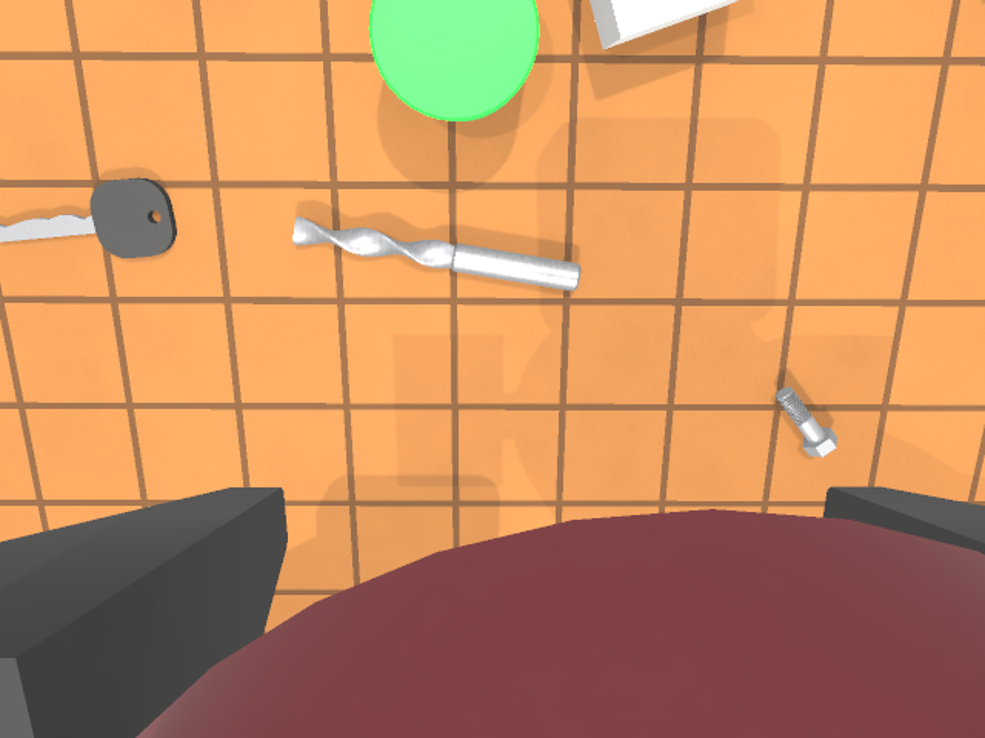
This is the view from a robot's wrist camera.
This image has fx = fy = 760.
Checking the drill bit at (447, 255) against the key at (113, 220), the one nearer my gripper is the drill bit.
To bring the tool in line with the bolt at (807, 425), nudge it right.
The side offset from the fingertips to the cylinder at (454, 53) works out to 15 millimetres to the left.
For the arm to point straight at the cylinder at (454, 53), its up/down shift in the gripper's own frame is 60 millimetres up.
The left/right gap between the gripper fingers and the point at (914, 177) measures 122 millimetres to the right.
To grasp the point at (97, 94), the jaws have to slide left.
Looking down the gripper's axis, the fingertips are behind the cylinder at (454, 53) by 110 millimetres.
